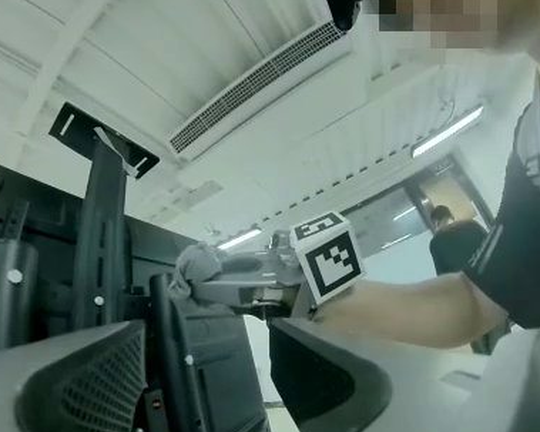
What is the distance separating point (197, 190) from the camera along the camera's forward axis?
247.7 centimetres

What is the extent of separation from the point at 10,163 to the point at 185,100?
1.564m

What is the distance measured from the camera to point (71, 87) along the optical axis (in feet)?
3.044

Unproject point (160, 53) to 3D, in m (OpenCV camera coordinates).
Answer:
(-0.634, -1.064, 1.067)

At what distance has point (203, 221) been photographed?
2838mm

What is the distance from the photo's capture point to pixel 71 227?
11.47 inches

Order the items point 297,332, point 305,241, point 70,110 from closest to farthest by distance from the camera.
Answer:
point 297,332 → point 305,241 → point 70,110

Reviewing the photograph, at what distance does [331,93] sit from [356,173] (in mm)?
2207

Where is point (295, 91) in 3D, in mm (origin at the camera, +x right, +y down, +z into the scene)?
(204, -827, 1380)

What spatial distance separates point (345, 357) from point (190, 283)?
0.637 ft

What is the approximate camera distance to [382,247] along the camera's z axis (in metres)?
3.510

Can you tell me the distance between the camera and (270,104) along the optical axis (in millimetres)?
1434

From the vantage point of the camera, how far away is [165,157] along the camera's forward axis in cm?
185.3

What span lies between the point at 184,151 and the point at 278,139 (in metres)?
0.756

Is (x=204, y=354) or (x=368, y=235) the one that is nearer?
(x=204, y=354)

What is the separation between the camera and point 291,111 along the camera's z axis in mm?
1523

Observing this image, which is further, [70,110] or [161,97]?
[161,97]

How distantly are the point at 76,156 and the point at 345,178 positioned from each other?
11.729 ft

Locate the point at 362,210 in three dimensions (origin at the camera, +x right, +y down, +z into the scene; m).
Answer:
(1.615, -0.099, 3.818)

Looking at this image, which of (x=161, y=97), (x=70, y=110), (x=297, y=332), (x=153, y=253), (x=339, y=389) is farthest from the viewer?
(x=161, y=97)

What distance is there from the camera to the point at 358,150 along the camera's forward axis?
2913mm

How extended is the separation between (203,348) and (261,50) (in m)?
1.740
